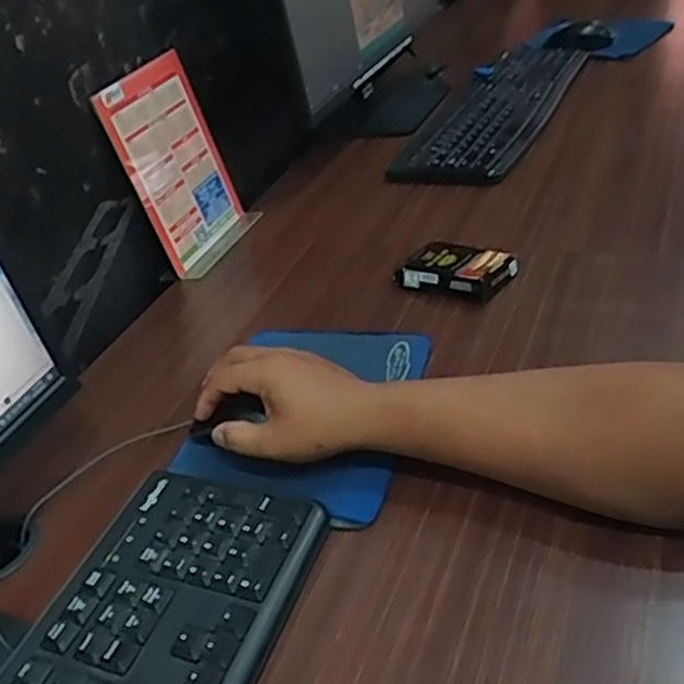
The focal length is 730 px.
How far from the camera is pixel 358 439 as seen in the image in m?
0.50

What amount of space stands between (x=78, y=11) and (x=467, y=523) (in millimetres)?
594

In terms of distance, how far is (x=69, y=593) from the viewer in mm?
464

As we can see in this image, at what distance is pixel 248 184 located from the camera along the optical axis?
1244 millimetres

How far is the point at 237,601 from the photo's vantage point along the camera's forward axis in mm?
441

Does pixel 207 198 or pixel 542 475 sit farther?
pixel 207 198

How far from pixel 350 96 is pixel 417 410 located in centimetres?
67.1

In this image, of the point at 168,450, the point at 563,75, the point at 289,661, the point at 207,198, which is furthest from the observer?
the point at 563,75

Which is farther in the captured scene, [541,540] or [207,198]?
[207,198]

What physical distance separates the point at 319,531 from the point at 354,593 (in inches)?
1.91

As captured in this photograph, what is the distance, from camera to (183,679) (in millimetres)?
405

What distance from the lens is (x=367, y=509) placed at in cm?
49.7

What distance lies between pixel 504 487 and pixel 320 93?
2.106 ft

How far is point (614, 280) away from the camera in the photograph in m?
0.66

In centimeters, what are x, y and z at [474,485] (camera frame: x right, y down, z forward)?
(9.0, 9.8, 49.7)

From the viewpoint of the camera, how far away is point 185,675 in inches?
15.98

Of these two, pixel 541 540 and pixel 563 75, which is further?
pixel 563 75

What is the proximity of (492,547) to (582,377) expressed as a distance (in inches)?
4.80

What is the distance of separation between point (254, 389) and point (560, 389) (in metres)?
0.21

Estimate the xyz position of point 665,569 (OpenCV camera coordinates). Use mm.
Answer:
(195, 137, 441)

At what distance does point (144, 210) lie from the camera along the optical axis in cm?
79.0

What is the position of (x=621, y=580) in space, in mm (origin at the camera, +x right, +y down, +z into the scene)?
(161, 138, 421)

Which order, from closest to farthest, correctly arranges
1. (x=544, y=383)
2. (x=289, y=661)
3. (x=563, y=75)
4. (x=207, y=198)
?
(x=289, y=661) < (x=544, y=383) < (x=207, y=198) < (x=563, y=75)
